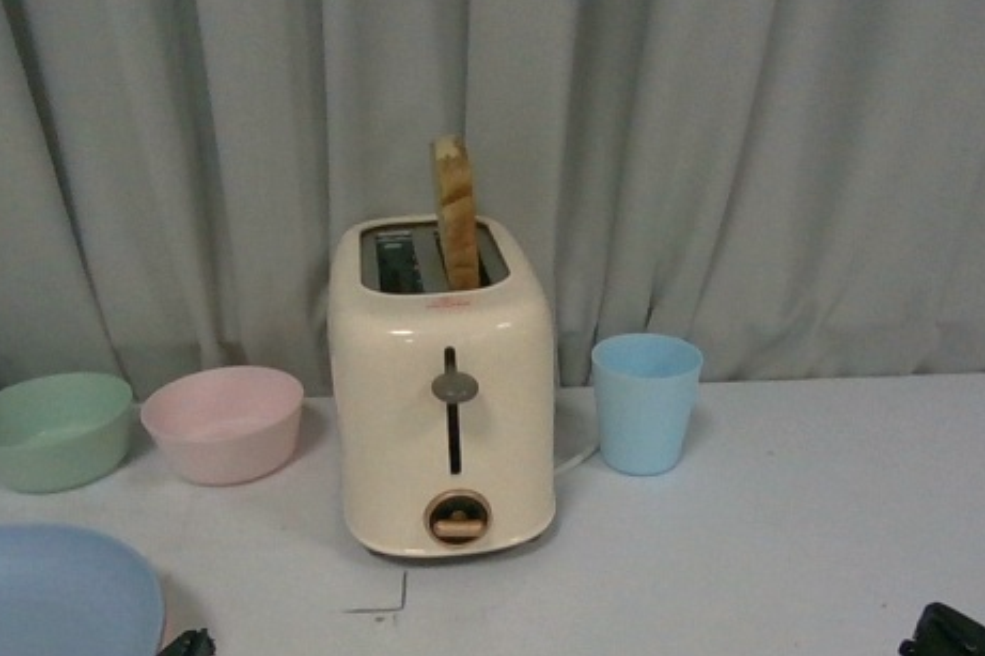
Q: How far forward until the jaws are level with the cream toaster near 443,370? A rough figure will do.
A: around 13 in
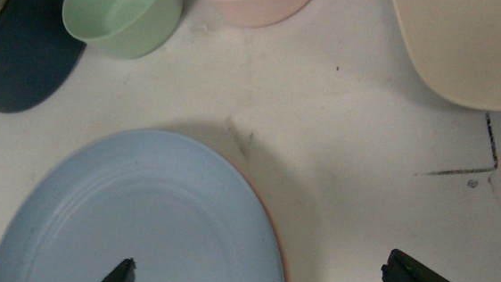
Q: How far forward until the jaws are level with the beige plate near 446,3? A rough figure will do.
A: around 7 in
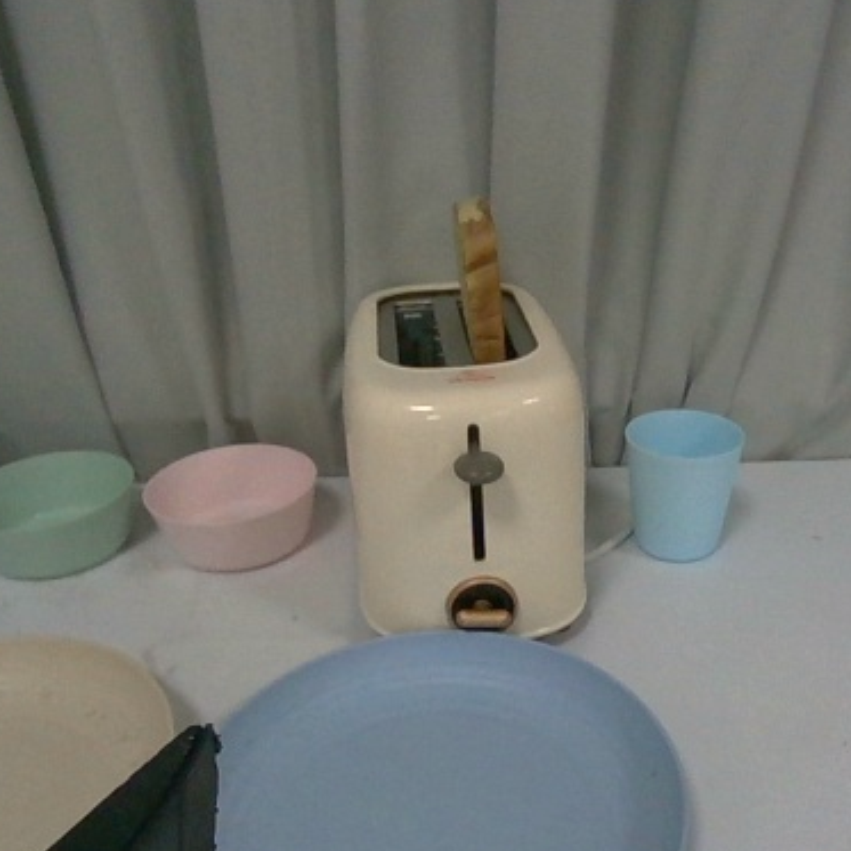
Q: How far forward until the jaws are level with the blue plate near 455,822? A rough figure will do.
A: around 9 in
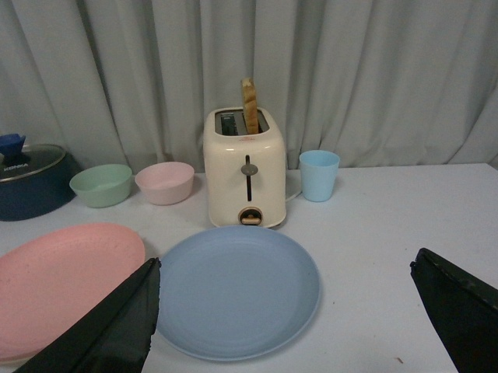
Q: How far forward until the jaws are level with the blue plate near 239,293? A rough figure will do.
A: around 9 in
